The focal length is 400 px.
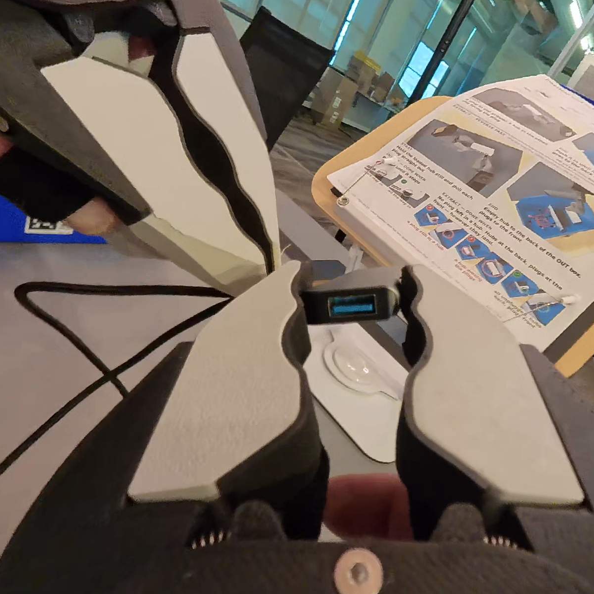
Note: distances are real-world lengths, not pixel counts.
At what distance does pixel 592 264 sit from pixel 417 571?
0.397 metres

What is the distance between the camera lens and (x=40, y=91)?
110 millimetres

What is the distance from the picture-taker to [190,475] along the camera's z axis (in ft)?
0.221

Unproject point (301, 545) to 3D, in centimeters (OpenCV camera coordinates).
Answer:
(0.1, 3.3, 5.2)

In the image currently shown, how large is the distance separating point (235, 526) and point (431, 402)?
40 mm

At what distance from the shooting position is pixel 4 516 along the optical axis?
25.7cm

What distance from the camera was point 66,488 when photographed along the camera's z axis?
6.8cm

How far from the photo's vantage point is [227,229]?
14.3cm

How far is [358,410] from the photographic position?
43.3 centimetres

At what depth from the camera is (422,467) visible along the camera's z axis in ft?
0.223

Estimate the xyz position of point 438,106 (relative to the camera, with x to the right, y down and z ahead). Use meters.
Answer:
(0.185, -0.240, 0.483)

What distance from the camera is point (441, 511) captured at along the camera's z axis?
0.225 ft

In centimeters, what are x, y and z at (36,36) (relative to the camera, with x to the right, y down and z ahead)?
(-6.1, -6.4, 11.1)

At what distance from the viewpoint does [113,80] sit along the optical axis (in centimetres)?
12.2
